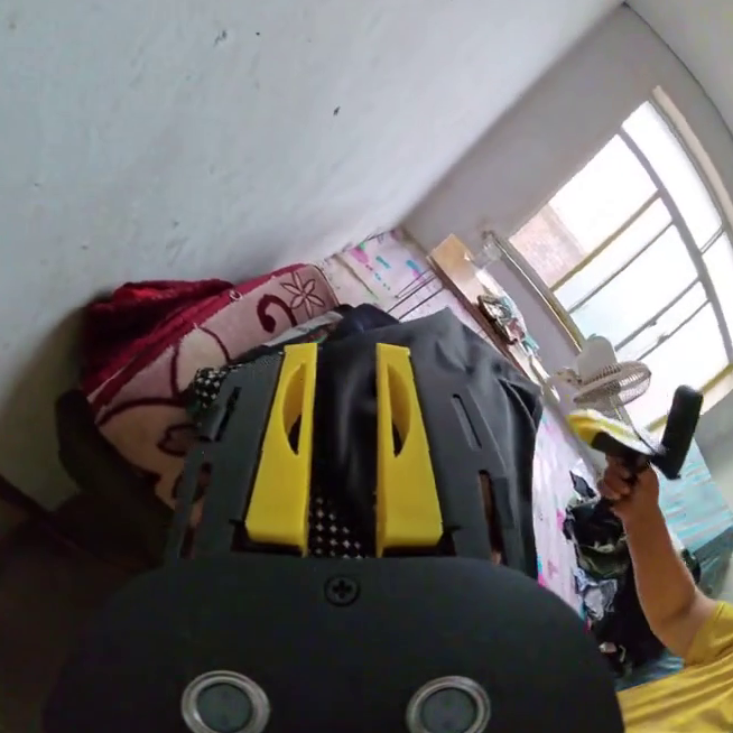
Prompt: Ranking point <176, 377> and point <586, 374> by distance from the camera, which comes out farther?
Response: point <586, 374>

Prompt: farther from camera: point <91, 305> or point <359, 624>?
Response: point <91, 305>

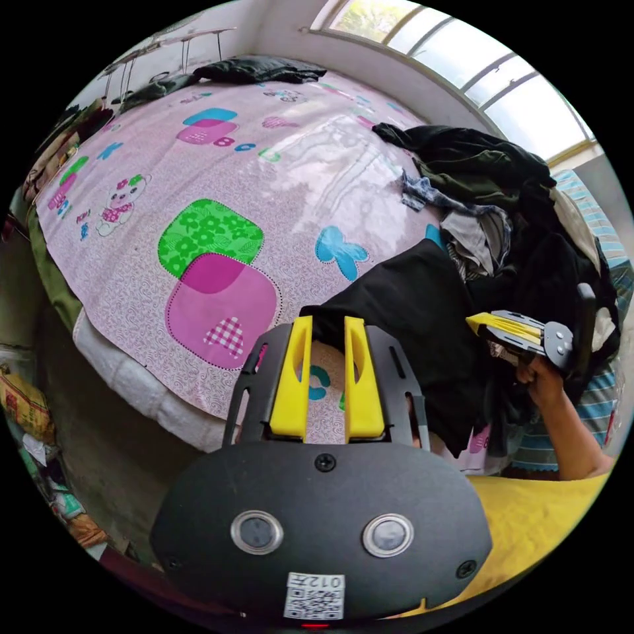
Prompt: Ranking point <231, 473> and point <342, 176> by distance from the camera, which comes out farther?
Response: point <342, 176>

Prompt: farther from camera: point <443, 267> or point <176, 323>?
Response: point <443, 267>

